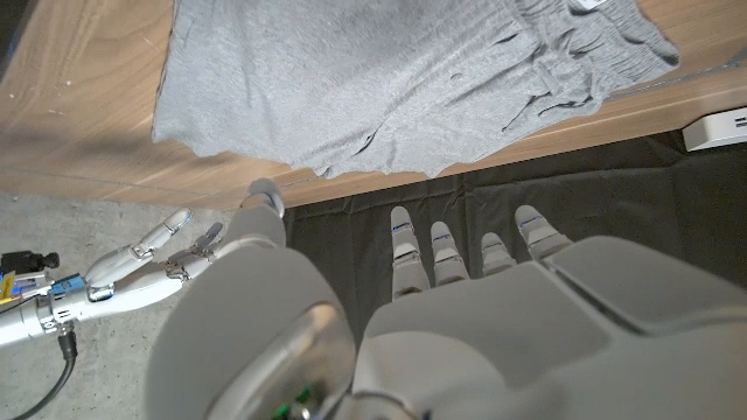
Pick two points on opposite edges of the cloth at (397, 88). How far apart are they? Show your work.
True size ≈ 52.3 cm
Edge pixels: (161, 88), (616, 88)
Size in the image = 616 - 161 = 455 px
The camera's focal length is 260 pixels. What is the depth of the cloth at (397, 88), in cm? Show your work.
Depth = focal length * true size / size in the image = 260 * 52.3 / 455 = 29.9 cm
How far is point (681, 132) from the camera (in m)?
0.542
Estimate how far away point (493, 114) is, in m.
0.362
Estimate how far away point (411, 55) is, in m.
0.254
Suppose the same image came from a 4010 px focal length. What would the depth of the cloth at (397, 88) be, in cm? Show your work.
Depth = focal length * true size / size in the image = 4010 * 52.3 / 455 = 460.9 cm
